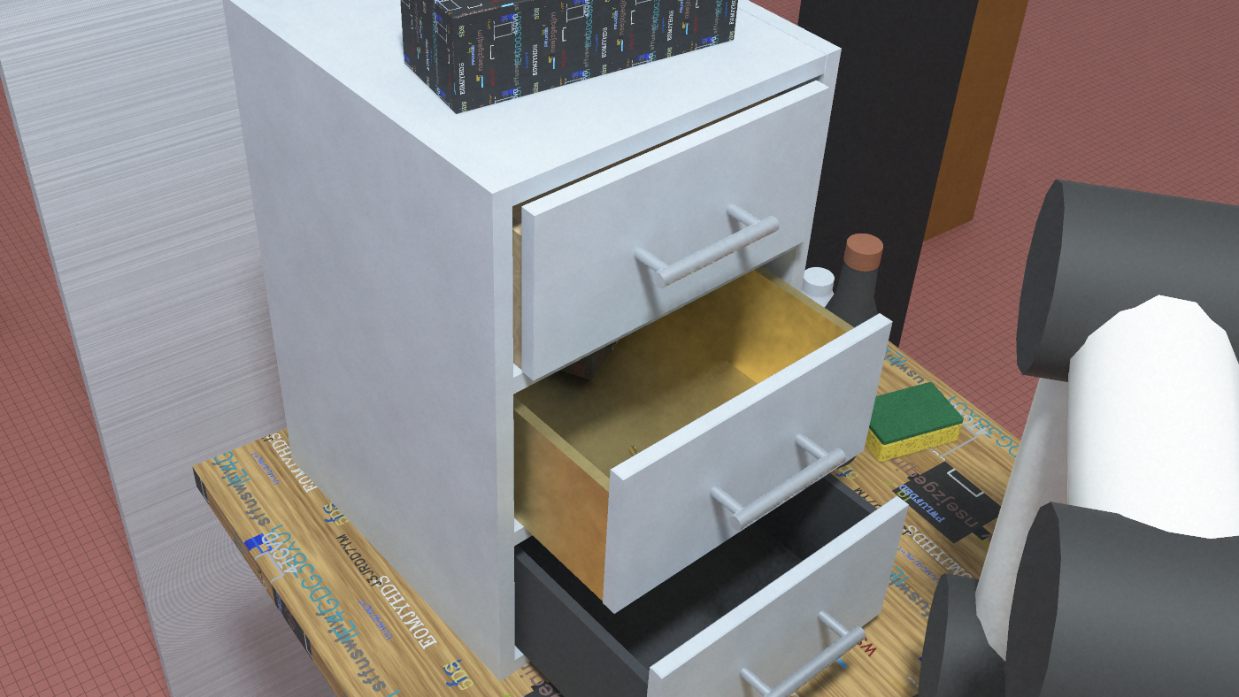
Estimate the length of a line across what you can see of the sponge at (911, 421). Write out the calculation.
Real size ≈ 6.2 cm
Edge pixels: (902, 389), (920, 450)
Size in the image = √((920 − 902)² + (450 − 389)²) = 64 px
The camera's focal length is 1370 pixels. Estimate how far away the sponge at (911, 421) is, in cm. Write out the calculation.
Distance from the camera = focal length × real size ÷ size in the image = 1370 × 6.2 ÷ 64 = 132.7 cm
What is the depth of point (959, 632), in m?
0.87
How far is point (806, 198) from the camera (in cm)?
96.6
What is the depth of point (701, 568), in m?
1.13
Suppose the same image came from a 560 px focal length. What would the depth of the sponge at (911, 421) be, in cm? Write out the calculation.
Distance from the camera = focal length × real size ÷ size in the image = 560 × 6.2 ÷ 64 = 54.2 cm
